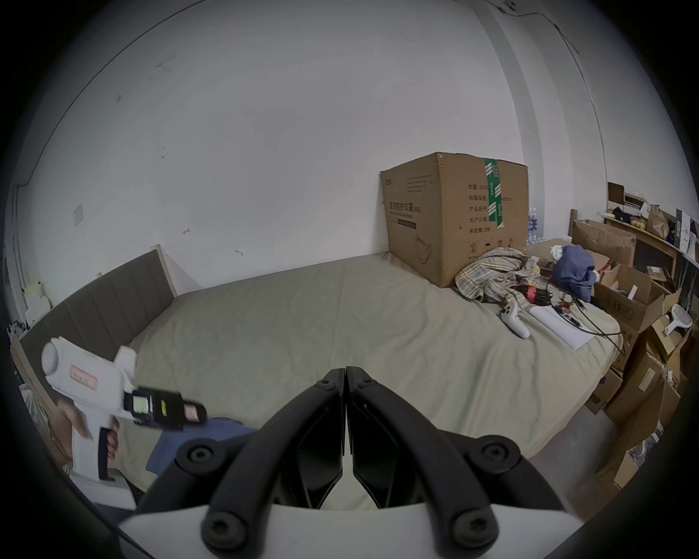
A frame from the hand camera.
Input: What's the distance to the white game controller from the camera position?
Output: 46.2 centimeters
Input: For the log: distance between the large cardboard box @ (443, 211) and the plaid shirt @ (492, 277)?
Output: 27.8 centimeters
